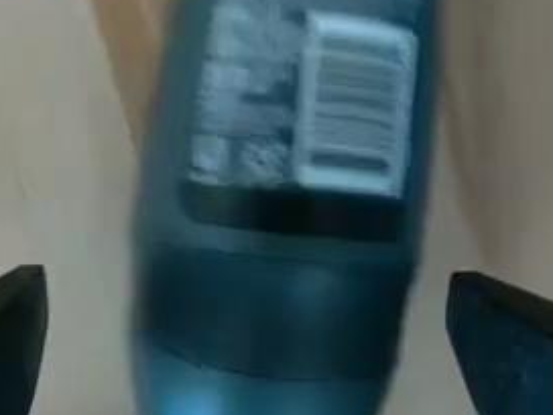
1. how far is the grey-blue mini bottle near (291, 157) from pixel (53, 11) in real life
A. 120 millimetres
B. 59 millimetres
B. 59 millimetres
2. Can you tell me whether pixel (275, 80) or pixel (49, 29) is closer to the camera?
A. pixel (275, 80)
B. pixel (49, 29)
A. pixel (275, 80)
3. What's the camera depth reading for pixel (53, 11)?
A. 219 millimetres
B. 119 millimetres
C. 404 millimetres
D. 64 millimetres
B. 119 millimetres
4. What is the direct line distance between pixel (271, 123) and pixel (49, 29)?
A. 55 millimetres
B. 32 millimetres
A. 55 millimetres
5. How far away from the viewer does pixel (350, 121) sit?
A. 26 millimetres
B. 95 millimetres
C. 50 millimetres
B. 95 millimetres
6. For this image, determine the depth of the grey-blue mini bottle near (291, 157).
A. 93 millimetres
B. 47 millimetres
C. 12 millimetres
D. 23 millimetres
A. 93 millimetres
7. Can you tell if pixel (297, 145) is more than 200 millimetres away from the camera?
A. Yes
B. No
B. No
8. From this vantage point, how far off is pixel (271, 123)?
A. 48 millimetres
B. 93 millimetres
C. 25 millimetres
B. 93 millimetres
